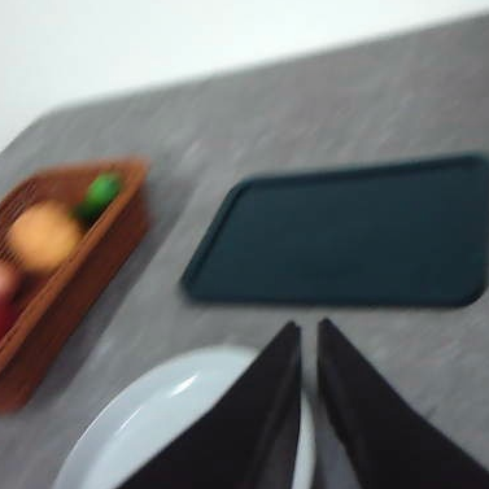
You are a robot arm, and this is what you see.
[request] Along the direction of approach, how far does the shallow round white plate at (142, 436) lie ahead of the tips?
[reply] Roughly 8.7 in
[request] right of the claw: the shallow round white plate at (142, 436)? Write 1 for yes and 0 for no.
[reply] 0
